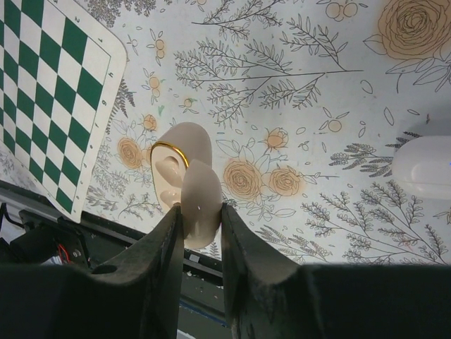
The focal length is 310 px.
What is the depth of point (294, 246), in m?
0.285
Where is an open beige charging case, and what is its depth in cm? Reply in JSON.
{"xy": [179, 161], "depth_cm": 13.9}
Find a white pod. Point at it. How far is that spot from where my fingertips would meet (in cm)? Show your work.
Where the fingertips would meet: at (202, 210), depth ≈ 14.9 cm
White pod: at (445, 170), depth ≈ 17.8 cm
Forward = object depth − fingertip depth = 17.8 − 14.9 = 2.9 cm
Right of the fingertips ≈ 14.3 cm
Down from the fingertips ≈ -2.0 cm
Total distance = √(forward² + right² + down²) = √(2.9² + 14.3² + (-2.0)²) = 14.7 cm
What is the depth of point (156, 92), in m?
0.304
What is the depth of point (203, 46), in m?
0.257
